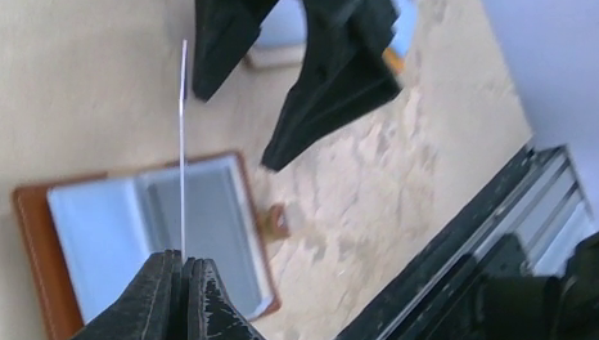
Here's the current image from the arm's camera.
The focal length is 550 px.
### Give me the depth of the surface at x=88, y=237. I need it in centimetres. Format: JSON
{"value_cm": 24.4}

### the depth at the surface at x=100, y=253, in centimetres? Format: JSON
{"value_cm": 25.0}

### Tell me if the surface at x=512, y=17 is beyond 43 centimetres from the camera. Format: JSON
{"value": true}

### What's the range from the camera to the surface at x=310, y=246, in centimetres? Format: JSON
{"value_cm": 38.8}

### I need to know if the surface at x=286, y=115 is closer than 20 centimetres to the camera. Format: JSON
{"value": false}

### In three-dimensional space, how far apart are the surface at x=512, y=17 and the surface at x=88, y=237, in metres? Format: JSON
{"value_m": 0.605}

